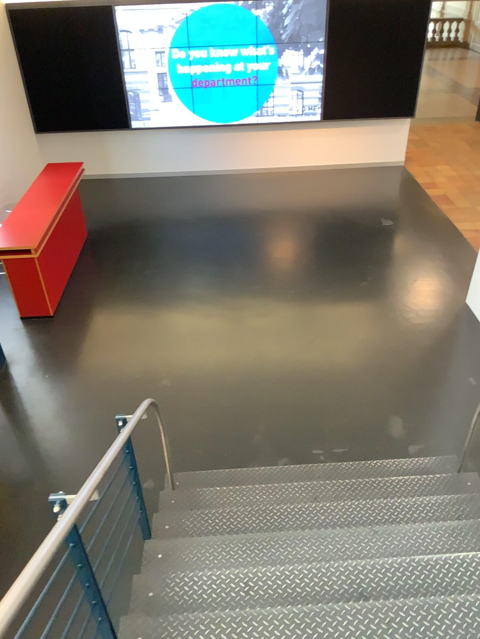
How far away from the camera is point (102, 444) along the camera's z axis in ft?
14.1

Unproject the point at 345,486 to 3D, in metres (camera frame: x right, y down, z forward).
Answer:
(0.70, 1.16, 3.54)

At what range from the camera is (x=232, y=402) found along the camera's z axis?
4715mm

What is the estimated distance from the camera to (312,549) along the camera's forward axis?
2.79m

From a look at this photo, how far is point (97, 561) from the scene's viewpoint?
240 centimetres

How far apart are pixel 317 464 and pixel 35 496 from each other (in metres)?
2.09

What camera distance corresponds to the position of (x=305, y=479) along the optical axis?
146 inches

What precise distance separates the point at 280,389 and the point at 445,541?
2.23 meters

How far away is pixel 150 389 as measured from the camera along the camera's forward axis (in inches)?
192

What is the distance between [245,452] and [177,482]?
655 millimetres

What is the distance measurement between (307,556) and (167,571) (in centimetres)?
71

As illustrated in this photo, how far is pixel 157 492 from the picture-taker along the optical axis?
3633 mm

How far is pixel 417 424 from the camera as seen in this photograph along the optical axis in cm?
442

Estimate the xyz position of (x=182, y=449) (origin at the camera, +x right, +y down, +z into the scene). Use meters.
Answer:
(-0.45, 1.09, 4.27)

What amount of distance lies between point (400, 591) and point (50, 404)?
3390 mm

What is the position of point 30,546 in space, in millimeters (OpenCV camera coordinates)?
(-1383, 1552, 3535)

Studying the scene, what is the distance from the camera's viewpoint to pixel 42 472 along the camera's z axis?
13.6ft
